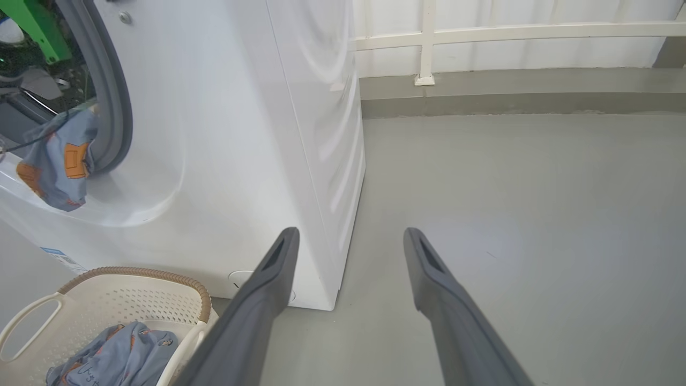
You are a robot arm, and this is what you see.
Input: Camera-to-point <580, 228> range? Answer in mm. A rough figure will do. Don't use digits.
Output: Four hundred eighty-four millimetres
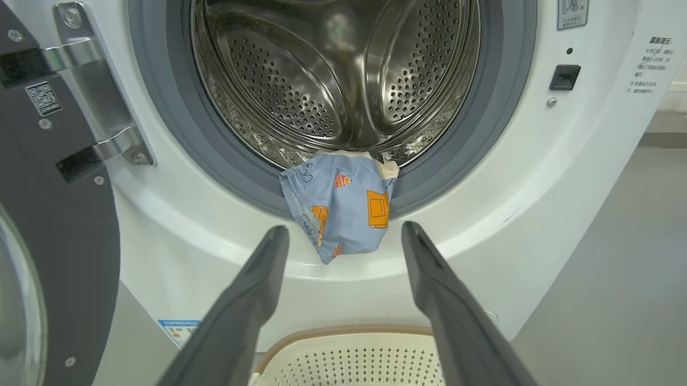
Input: Camera-to-point <283, 173> range? Answer in mm. A rough figure will do. Don't use digits.
Output: Three hundred twenty-two millimetres
